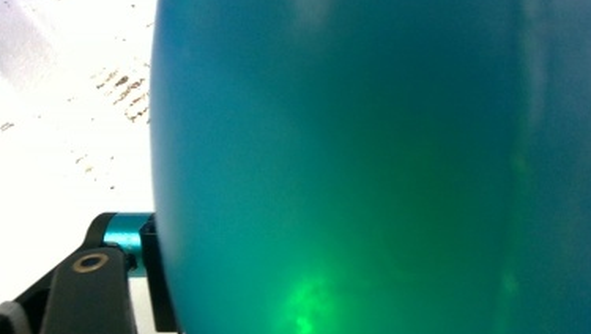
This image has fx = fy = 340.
Which one is closer up, the spot at pixel x=142, y=292 or the spot at pixel x=3, y=22?
A. the spot at pixel x=142, y=292 B. the spot at pixel x=3, y=22
-> A. the spot at pixel x=142, y=292
How far off is the spot at pixel x=141, y=85 from the spot at pixel x=150, y=326?
A. 16.1 cm B. 9.1 cm
-> A. 16.1 cm
Tell me the distance from the viewpoint to the spot at pixel x=63, y=189.
A. 20.1 cm B. 7.6 cm C. 12.4 cm D. 32.5 cm
-> A. 20.1 cm
What depth does the camera see the spot at pixel x=150, y=326 at?
A. 9.3 cm B. 16.4 cm
-> B. 16.4 cm
What's the distance to the spot at pixel x=32, y=2 from the camera position?
A. 28.9 cm B. 17.4 cm
-> A. 28.9 cm
Is the spot at pixel x=141, y=85 nearer the camera than the spot at pixel x=46, y=243 is?
A. No B. Yes
-> A. No
